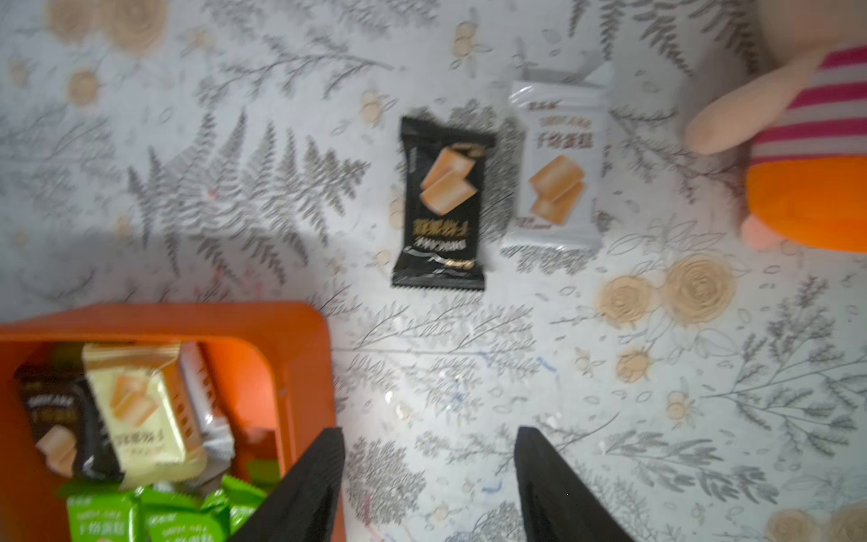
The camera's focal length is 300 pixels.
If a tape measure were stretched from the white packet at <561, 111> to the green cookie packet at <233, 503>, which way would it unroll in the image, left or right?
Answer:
left
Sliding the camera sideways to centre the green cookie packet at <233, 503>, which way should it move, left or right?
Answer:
left
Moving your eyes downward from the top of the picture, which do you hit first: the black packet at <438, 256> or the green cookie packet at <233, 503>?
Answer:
the black packet
